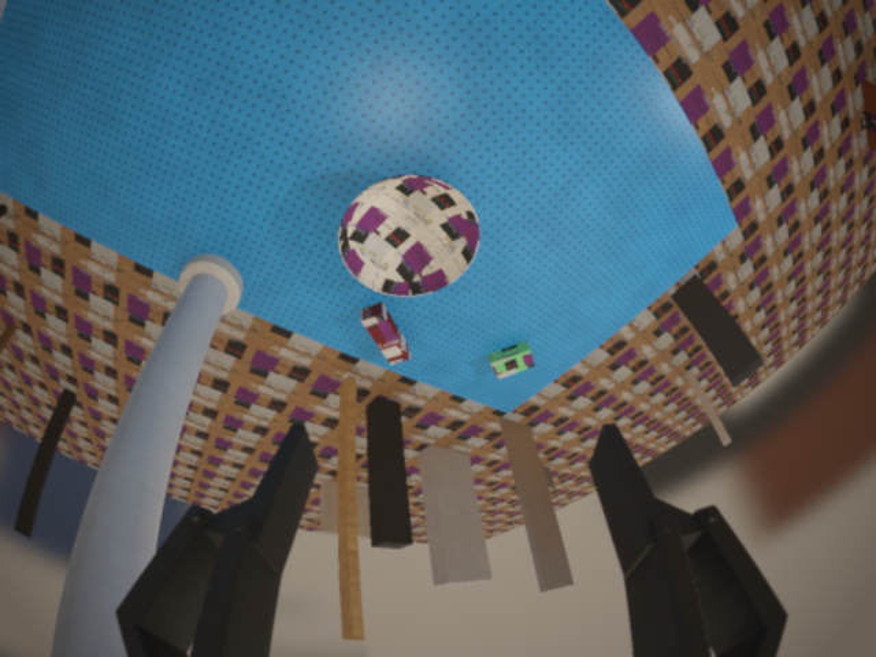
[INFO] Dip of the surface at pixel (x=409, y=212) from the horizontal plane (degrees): 0
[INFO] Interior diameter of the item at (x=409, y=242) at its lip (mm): 148
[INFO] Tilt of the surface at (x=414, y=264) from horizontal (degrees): 38
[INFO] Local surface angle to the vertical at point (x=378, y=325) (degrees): 89
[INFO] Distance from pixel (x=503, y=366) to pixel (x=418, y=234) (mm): 274
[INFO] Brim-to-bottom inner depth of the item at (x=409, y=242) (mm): 42
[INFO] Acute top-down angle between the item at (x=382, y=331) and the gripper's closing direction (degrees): 74
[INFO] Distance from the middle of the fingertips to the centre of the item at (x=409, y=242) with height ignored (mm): 95
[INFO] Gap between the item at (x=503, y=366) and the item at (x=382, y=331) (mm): 131
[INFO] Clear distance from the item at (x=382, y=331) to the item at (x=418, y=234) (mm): 53
